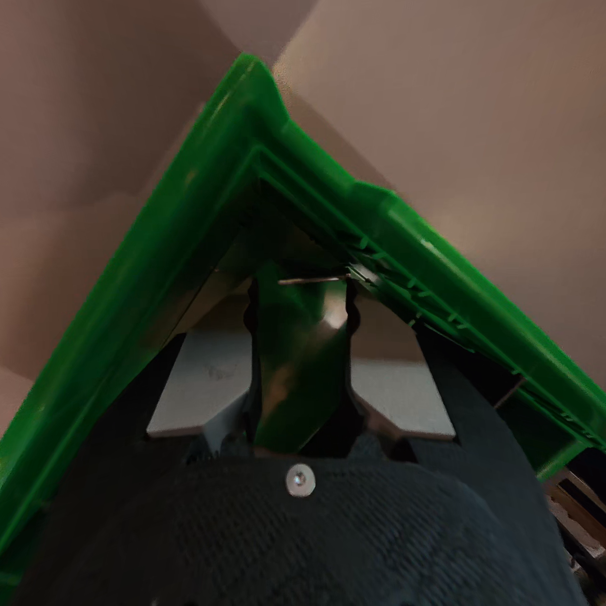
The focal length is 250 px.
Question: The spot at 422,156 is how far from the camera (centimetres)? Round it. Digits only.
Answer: 15

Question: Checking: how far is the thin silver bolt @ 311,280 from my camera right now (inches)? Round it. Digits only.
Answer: 6

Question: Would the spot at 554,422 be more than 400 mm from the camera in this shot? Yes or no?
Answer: no

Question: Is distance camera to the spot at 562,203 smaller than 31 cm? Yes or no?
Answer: yes

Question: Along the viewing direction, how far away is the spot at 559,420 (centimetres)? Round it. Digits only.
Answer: 16

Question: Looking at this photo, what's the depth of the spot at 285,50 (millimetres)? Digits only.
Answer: 121

